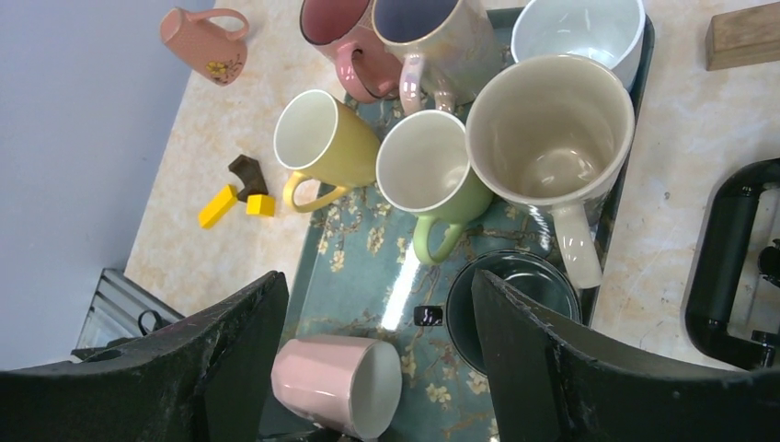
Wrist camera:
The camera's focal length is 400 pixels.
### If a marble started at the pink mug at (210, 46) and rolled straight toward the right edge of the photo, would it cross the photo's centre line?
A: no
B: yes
B: yes

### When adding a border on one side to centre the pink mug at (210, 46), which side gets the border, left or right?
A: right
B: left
B: left

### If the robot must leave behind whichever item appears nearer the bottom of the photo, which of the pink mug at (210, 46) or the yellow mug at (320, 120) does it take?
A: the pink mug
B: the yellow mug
A: the pink mug

